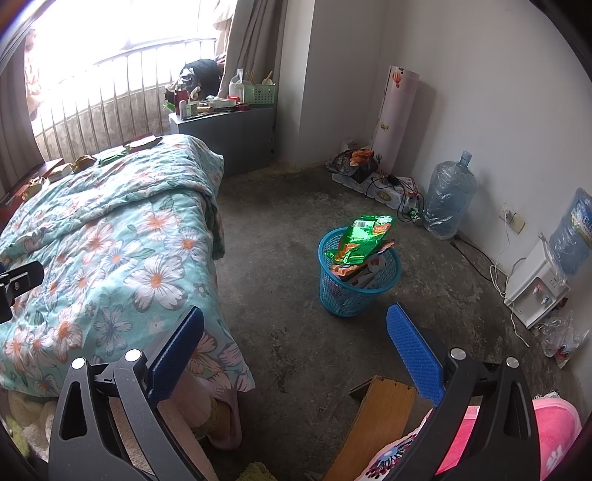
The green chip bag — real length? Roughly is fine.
18 cm
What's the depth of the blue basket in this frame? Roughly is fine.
63 cm
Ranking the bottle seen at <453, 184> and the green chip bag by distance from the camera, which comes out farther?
the bottle
